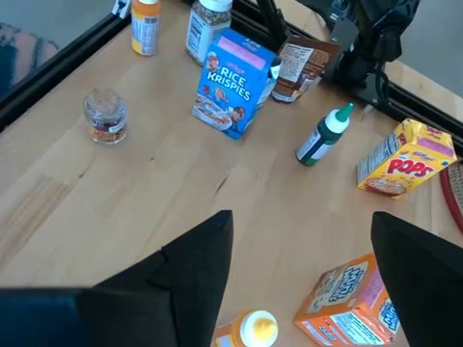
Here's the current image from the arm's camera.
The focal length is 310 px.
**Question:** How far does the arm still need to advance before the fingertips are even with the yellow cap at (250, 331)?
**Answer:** 0.081 m

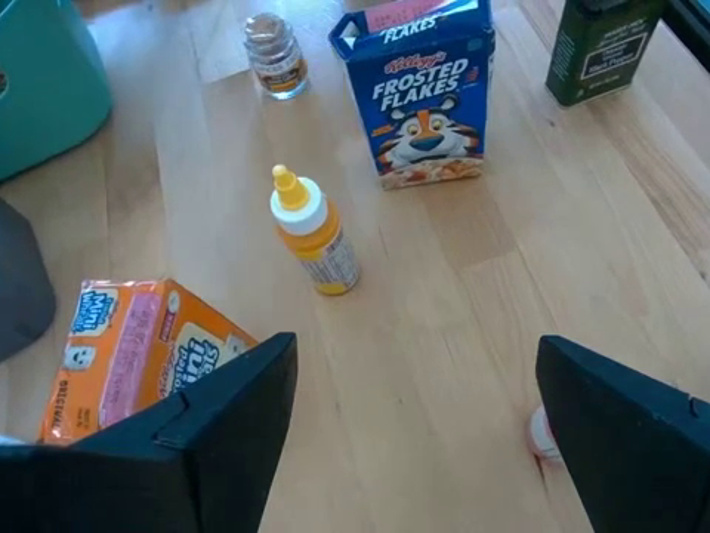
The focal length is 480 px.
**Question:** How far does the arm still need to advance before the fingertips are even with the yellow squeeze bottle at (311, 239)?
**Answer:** 0.147 m

